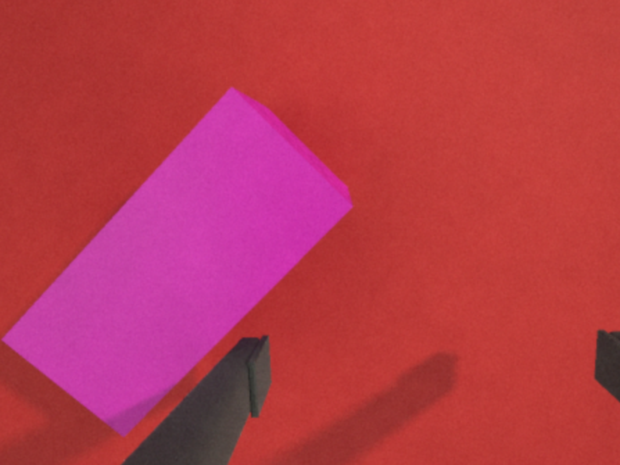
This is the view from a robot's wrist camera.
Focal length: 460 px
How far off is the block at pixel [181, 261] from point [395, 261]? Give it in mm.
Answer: about 77 millimeters
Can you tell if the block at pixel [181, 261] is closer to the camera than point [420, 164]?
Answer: yes
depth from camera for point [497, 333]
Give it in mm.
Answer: about 160 millimeters
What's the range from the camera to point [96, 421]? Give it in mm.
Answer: about 175 millimeters
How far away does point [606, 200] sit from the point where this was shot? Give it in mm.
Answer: about 150 millimeters
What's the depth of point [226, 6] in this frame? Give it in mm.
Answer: about 146 millimeters
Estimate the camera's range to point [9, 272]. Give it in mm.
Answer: about 166 millimeters
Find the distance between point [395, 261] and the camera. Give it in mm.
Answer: about 158 millimeters
